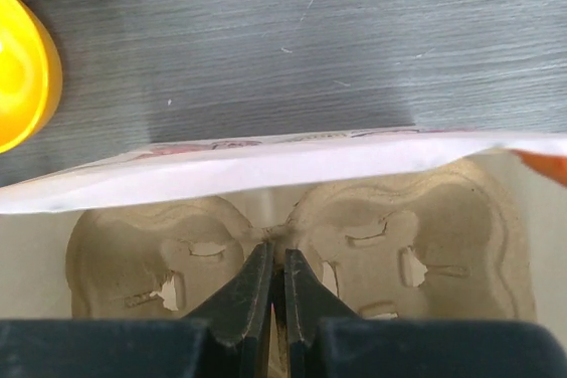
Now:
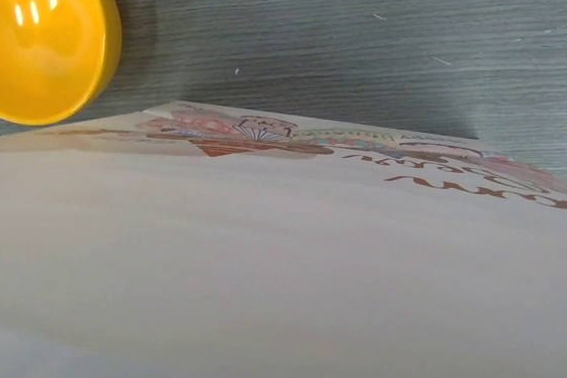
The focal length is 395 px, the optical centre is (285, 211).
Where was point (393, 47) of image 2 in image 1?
[301, 74]
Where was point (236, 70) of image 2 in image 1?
[169, 101]
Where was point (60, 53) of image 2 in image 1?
[4, 94]
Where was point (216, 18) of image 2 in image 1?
[148, 58]
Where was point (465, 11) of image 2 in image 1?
[354, 43]
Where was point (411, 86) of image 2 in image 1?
[320, 105]
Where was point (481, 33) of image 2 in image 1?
[369, 59]
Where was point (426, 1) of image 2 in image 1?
[322, 36]
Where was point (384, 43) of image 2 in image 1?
[293, 71]
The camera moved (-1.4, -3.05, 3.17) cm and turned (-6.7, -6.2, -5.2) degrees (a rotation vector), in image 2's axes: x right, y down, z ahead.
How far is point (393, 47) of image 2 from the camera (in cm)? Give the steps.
In image 1: (301, 74)
Lens distortion: small
Corrected for the turn = (301, 74) rotated by (6.7, 6.2, 5.2) degrees = (361, 22)
Disparity in x = 361 - 393 = -32 px
Pixels from centre = 361 - 285 = 76 px
Depth = (focal length × move right - pixels from centre × move ahead) / disparity = (395 × (-1.4) - 76 × 3.17) / (-32) = (-553 - 240.92) / (-32) = -793.92 / (-32) = 24.8 cm
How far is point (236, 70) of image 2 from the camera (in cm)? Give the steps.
In image 1: (169, 101)
Lens distortion: small
Corrected for the turn = (169, 101) rotated by (6.7, 6.2, 5.2) degrees = (223, 44)
Disparity in y = 44 - 70 = -26 px
Pixels from centre = 44 - 211 = -167 px
Depth = (focal length × move down - pixels from centre × move ahead) / disparity = (395 × (-3.05) - (-167) × 3.17) / (-26) = (-1204.75 - (-529.39)) / (-26) = -675.36 / (-26) = 26.0 cm
